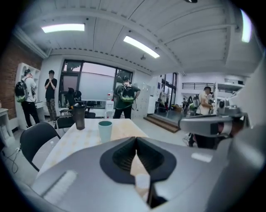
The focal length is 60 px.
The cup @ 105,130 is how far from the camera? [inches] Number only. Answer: 11.8
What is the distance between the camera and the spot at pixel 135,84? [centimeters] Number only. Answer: 300.3
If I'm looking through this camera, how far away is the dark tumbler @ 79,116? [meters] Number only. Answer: 0.363
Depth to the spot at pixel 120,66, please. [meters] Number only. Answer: 2.818
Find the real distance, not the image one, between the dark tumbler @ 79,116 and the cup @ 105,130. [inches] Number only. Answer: 10.2
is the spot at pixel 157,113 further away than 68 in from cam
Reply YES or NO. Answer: YES.
